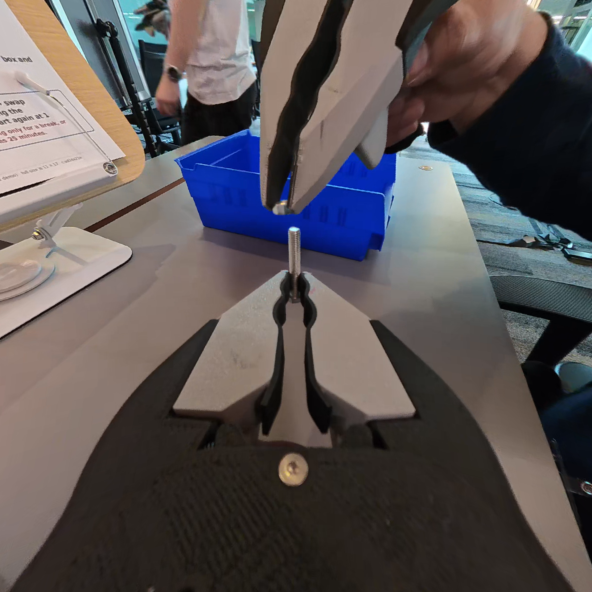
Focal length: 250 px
Does the spot at pixel 178,168 appear closer to the camera than the spot at pixel 393,85 in this picture? Return a boolean.

false

The spot at pixel 423,138 to the spot at pixel 43,362, how far in cm?

499.3

From this vantage point, how far off is the spot at pixel 272,164 in cm?

10.7

